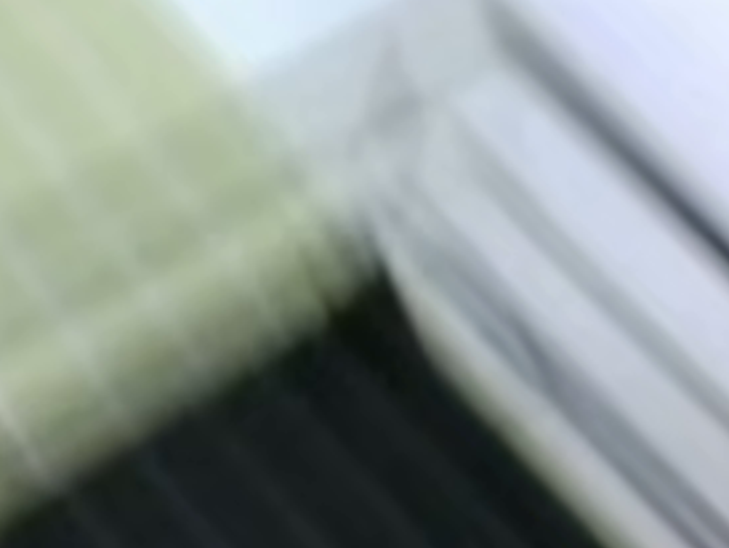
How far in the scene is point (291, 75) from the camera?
2.026 ft

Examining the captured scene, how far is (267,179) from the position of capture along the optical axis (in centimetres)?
60.3

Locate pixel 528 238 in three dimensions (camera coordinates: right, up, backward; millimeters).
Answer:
(58, 13, -581)

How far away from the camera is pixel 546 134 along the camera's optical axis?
0.551 m

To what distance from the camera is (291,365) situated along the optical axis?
0.563 meters

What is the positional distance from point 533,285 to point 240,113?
12.9cm

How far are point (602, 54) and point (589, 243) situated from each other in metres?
0.077

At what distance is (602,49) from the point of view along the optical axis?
0.506 metres

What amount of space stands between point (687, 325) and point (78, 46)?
0.805ft

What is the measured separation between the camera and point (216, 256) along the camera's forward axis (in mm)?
578

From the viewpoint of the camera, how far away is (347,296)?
0.584 meters

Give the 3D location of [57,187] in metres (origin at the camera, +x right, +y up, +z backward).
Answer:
(-0.109, 0.031, -0.570)

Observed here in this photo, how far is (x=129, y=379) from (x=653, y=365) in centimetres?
17.4

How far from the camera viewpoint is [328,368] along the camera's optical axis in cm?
56.7

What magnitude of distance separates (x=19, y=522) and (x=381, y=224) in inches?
7.22

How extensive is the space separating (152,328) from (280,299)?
1.94 inches

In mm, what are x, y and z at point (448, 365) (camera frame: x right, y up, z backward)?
(30, -33, -579)

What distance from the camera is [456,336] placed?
58.7cm
